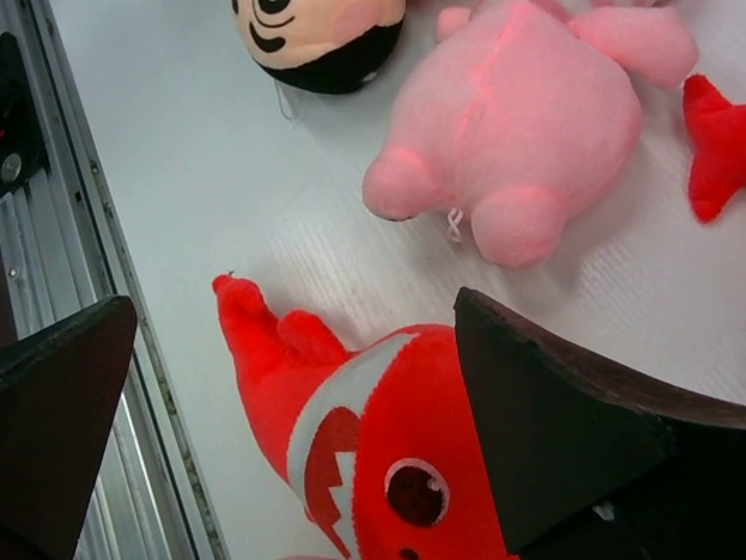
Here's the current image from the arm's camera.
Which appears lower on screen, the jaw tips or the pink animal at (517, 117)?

The jaw tips

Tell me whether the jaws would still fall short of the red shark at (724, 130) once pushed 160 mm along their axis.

No

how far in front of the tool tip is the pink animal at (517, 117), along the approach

Approximately 0.107 m

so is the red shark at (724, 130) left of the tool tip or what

No

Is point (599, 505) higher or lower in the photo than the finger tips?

Lower

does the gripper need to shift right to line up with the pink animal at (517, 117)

Yes

